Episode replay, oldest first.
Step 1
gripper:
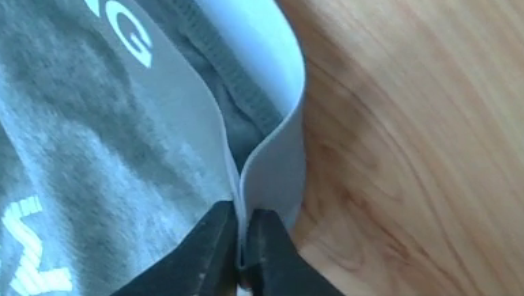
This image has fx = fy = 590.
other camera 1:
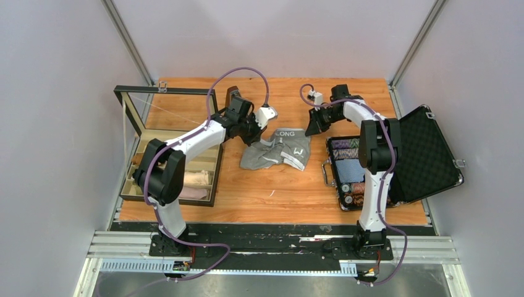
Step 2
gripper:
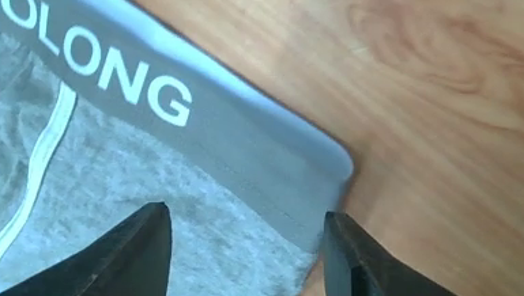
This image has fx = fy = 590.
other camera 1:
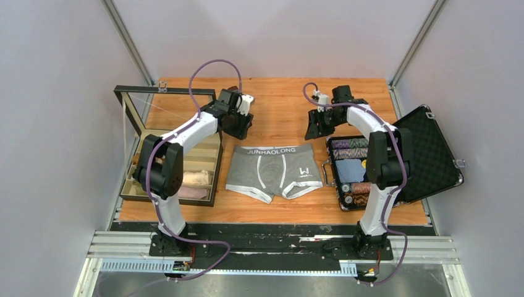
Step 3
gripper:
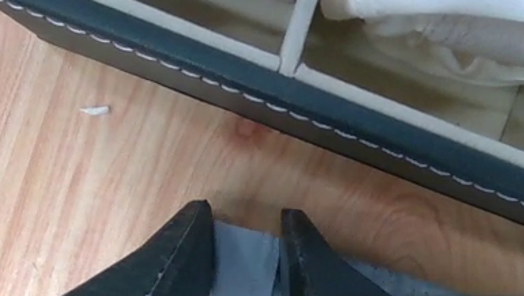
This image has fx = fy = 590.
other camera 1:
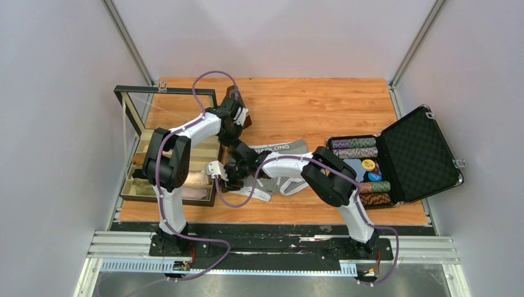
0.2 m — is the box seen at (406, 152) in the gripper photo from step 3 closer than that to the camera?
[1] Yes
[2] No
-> 1
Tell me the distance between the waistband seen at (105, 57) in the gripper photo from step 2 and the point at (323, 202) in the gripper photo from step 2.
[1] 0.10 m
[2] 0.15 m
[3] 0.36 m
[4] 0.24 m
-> 1
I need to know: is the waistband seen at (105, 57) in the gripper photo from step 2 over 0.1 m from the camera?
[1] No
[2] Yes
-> 2
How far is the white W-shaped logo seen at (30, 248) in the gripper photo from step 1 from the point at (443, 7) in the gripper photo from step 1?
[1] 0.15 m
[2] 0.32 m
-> 1
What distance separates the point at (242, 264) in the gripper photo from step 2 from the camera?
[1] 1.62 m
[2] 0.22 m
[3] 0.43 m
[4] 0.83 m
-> 2
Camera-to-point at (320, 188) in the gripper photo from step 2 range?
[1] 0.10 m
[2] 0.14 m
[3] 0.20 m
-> 3
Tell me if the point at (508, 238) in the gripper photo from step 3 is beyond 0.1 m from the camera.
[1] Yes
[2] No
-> 1
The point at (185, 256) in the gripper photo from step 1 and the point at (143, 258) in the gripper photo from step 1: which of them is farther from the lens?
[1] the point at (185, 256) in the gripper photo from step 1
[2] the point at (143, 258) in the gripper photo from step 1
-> 2
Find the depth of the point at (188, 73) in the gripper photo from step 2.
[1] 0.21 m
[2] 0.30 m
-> 1
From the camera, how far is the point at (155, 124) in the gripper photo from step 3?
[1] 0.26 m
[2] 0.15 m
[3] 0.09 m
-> 2
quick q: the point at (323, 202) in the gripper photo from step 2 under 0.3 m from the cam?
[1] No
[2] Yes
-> 2
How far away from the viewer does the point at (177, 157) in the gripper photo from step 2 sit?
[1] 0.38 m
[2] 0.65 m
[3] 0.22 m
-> 3
